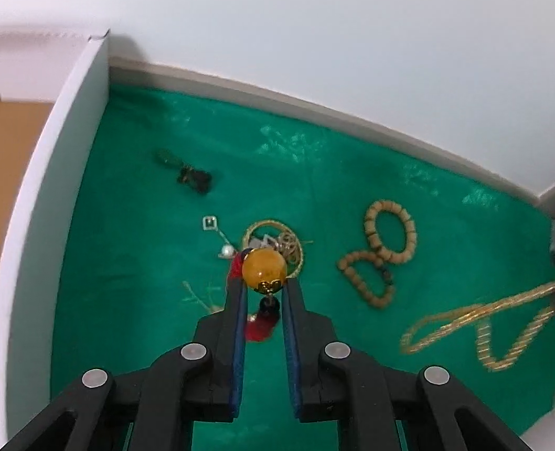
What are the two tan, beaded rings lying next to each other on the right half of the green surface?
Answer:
They look like beaded bracelets.
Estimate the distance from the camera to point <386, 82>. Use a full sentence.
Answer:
The distance between the camera and point <386, 82> comes out to 14.0 in.
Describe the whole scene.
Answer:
A dark two-fingered gripper reaches over a green surface bordered by pale, raised edges. An amber-coloured round object is at the fingertips, with small jewellery-like items just beyond it. Tan beaded rings and a beaded strand lie to the right, and a small dark item lies toward the upper left.
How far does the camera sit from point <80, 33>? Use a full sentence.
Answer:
Point <80, 33> has a depth from the camera of 9.0 in.
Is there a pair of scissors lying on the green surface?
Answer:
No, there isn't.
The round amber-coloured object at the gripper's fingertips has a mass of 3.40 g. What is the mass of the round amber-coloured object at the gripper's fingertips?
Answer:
3.40 g
